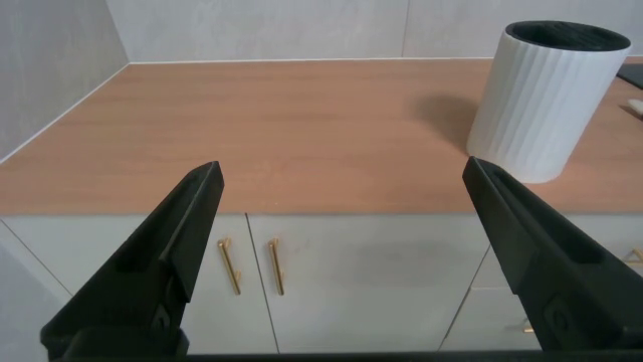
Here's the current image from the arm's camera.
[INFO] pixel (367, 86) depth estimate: 79.0cm
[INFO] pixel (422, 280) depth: 61.7cm
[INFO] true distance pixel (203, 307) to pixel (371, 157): 46.6cm
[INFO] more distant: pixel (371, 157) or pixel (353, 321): Pixel (353, 321)
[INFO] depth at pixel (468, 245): 54.7cm
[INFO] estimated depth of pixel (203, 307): 68.7cm
